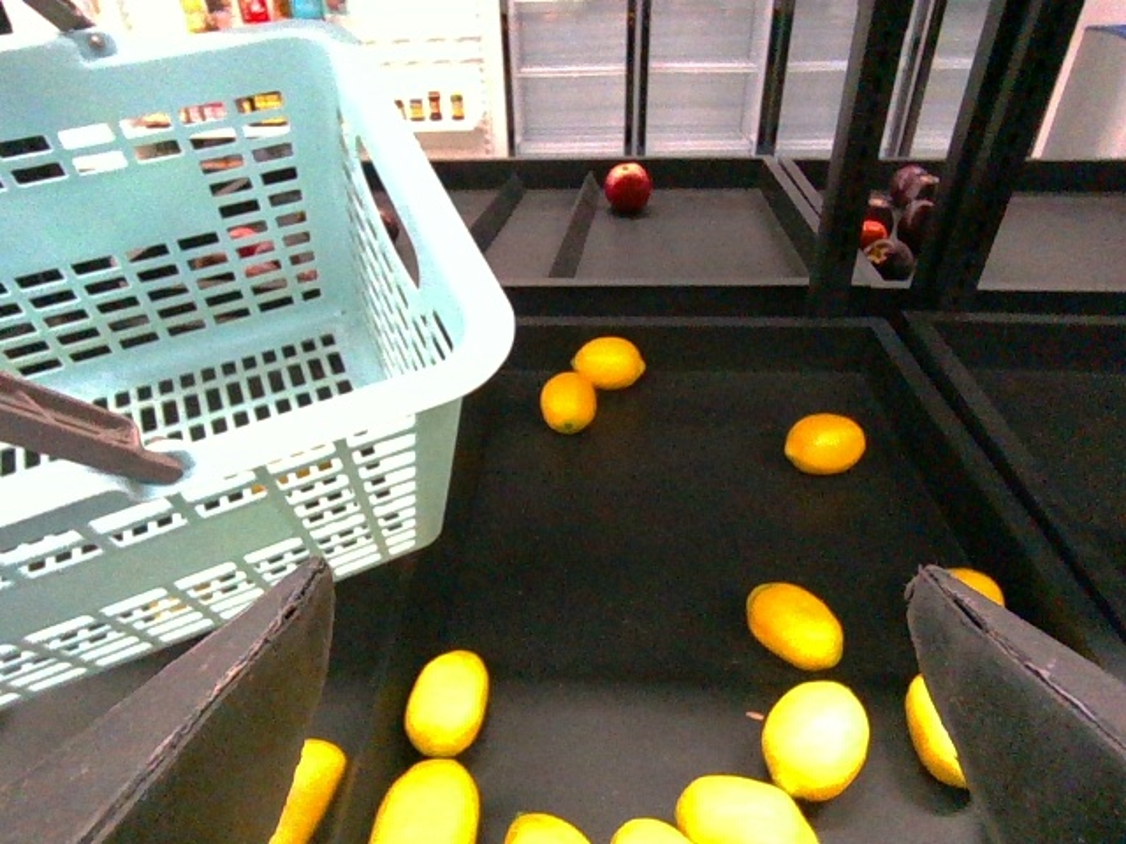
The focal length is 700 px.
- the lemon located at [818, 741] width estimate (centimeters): 7.3
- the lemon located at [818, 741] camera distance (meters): 0.466
